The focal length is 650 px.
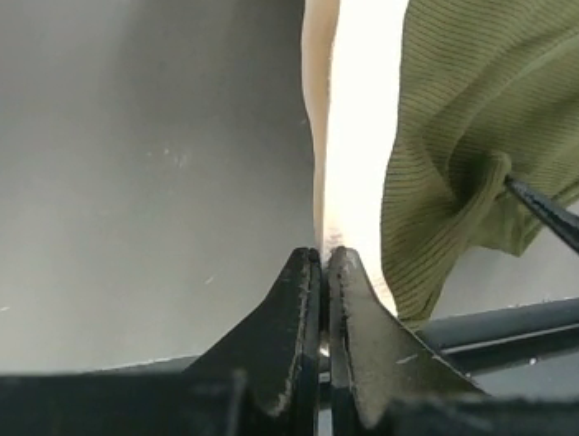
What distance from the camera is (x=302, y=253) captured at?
0.456 ft

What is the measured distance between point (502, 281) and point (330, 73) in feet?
0.655

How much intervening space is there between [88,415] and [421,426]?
1.7cm

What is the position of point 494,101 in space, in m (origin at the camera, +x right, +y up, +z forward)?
(0.077, 0.044, 0.236)

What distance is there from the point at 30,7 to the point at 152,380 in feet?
0.442

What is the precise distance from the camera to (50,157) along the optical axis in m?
0.168

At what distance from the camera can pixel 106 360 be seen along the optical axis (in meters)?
0.214

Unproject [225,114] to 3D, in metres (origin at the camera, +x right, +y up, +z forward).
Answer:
(-0.018, 0.030, 0.186)

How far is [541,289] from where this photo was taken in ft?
1.081

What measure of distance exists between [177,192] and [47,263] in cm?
4.1

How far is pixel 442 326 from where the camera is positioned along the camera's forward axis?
0.993ft

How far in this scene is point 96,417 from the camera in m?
0.034

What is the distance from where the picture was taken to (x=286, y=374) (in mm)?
79

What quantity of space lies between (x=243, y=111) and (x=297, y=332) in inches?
4.17

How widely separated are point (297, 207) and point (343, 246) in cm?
7.5

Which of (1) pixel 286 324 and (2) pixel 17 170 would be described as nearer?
(1) pixel 286 324

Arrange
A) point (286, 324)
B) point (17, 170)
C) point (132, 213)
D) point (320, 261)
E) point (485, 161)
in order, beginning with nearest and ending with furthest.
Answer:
point (286, 324), point (320, 261), point (17, 170), point (132, 213), point (485, 161)

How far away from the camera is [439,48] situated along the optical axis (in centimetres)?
21.1

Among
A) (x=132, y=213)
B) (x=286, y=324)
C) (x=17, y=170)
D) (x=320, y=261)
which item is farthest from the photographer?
(x=132, y=213)

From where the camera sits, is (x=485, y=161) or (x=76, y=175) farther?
(x=485, y=161)

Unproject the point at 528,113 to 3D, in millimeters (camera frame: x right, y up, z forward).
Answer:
(94, 41, 247)

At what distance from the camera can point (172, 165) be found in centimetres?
18.7

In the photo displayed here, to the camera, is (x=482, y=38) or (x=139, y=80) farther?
(x=482, y=38)
